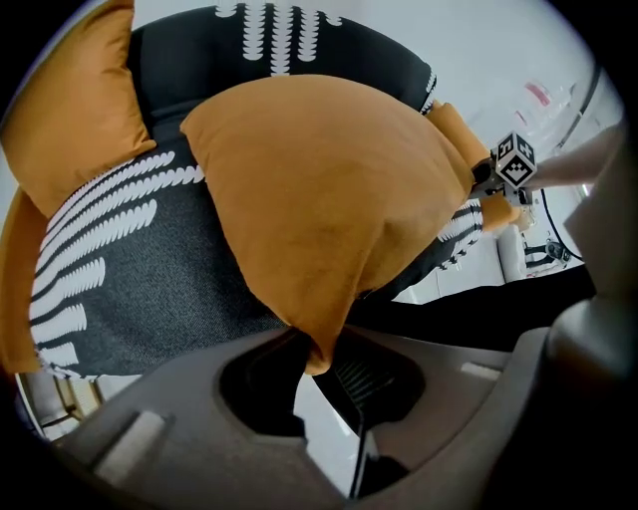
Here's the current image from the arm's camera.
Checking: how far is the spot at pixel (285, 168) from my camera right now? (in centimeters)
12.2
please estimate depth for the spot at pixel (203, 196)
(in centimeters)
18.1
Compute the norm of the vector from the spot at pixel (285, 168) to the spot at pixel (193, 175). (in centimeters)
19.3
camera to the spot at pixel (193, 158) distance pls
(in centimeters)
19.4
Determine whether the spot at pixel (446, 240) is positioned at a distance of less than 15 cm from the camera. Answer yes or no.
no
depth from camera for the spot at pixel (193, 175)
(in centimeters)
18.7
